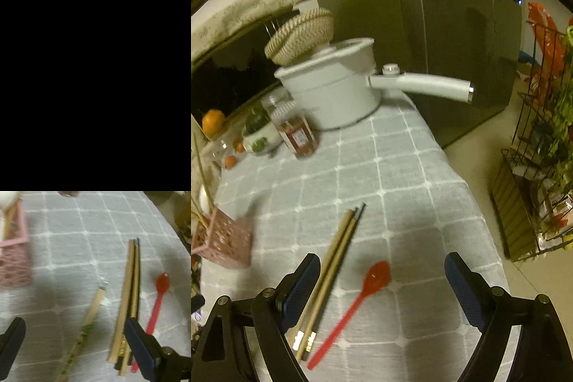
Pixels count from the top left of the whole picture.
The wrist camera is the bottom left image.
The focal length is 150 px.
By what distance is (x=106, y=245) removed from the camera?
281 mm

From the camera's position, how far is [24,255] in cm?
14.9

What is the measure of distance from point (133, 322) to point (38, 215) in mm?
273

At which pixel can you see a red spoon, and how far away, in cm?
[156,303], 25.0 cm

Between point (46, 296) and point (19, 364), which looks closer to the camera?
point (19, 364)

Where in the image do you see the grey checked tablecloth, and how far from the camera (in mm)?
(61, 227), 271 mm

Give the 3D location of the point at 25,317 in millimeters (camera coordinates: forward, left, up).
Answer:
(188, 93, -43)

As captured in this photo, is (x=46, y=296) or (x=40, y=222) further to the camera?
(x=40, y=222)

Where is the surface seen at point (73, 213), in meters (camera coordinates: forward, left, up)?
(0.296, 0.043, 0.153)

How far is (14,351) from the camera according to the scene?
7.9 cm

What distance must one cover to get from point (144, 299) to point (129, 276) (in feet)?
0.149

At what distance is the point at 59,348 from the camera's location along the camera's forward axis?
0.606 feet

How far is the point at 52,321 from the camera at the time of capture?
197 millimetres

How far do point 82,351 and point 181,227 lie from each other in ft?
2.227

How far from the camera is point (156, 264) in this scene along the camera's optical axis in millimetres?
296

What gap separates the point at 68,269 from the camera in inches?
9.37

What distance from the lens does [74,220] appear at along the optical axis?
0.289 metres

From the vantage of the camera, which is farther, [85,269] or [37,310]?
[85,269]

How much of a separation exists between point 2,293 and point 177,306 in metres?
0.299
